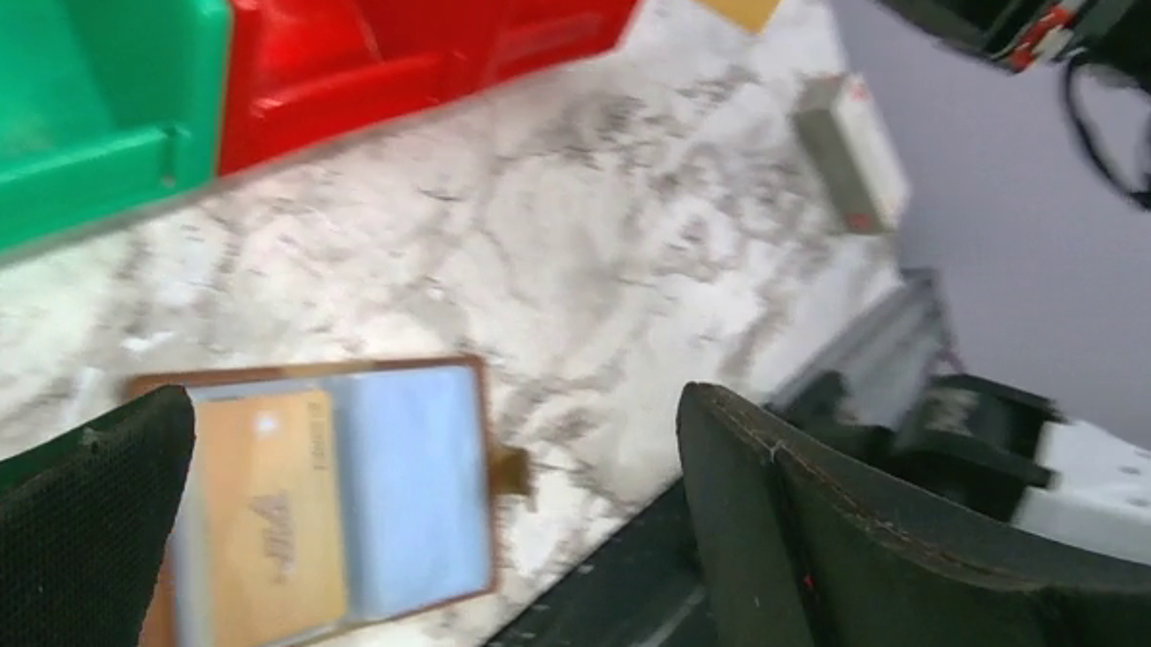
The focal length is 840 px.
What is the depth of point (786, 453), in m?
0.11
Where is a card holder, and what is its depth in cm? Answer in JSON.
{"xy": [351, 474], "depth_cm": 32.0}
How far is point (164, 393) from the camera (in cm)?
13.8
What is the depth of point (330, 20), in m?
0.34
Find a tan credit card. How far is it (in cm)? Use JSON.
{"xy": [266, 441], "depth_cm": 29.7}
